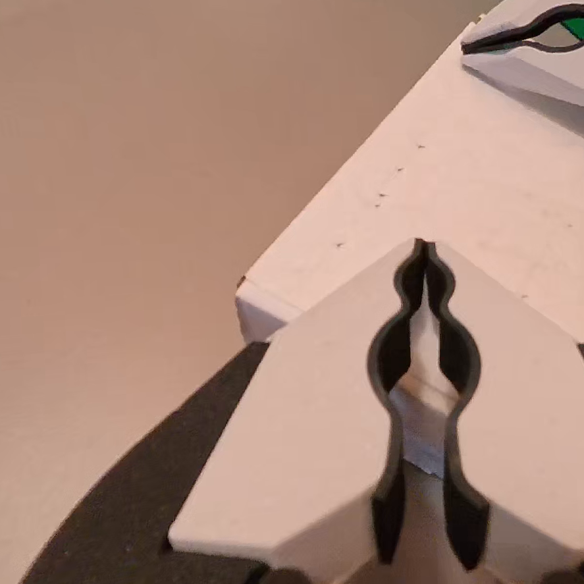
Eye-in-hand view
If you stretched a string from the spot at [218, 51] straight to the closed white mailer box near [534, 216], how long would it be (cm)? Estimated: 17.7 cm.
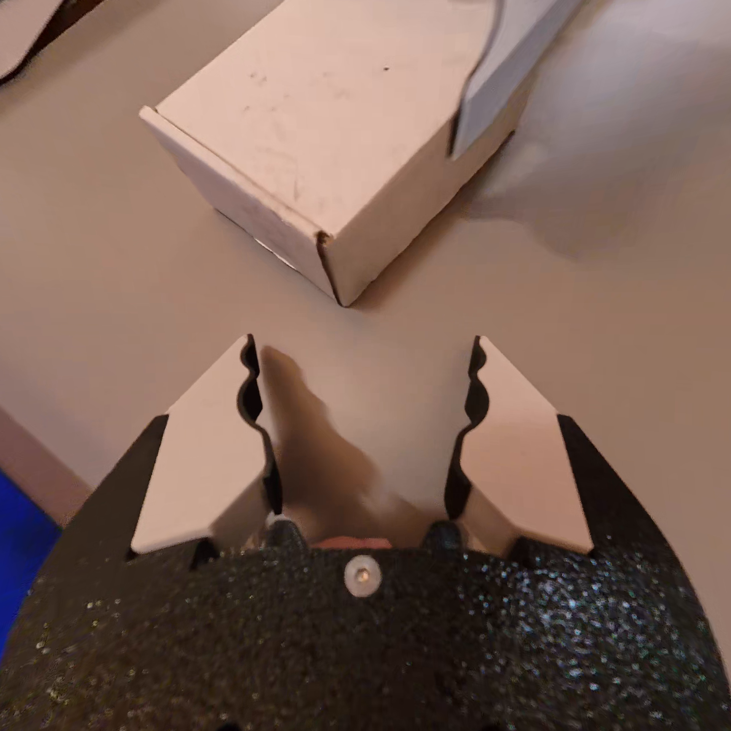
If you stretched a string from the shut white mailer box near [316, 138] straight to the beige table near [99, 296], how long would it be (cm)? Estimated: 14.9 cm.
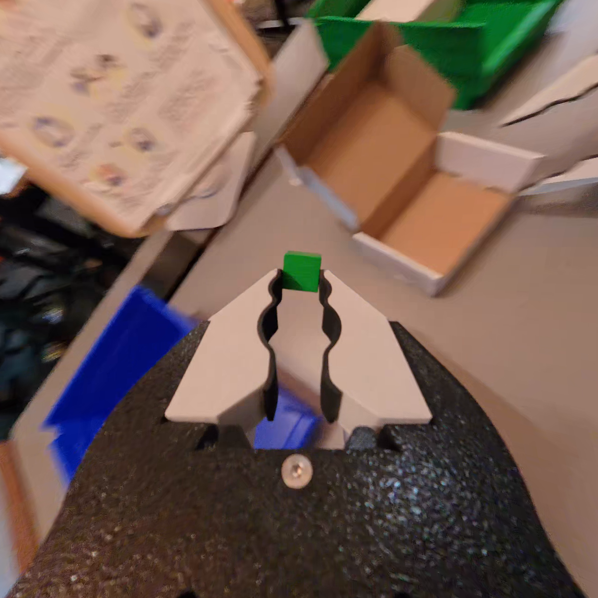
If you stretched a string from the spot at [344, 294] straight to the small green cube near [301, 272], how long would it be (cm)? Estimated: 3.2 cm.
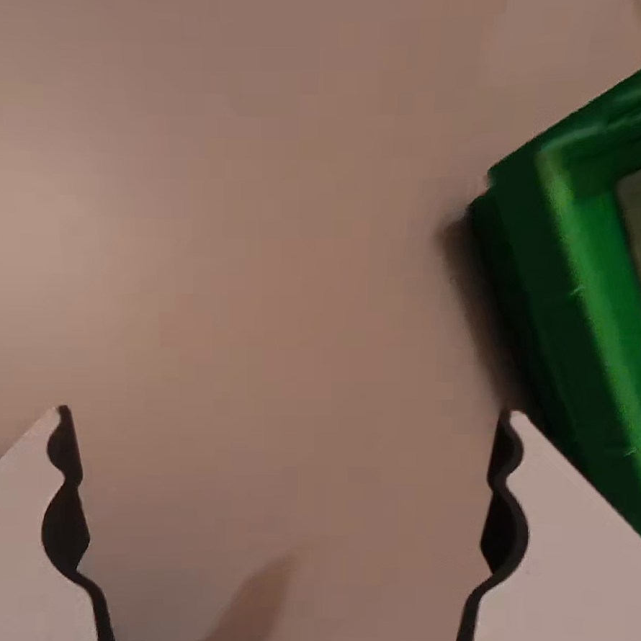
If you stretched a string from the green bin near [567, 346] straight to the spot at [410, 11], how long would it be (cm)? Estimated: 17.4 cm.
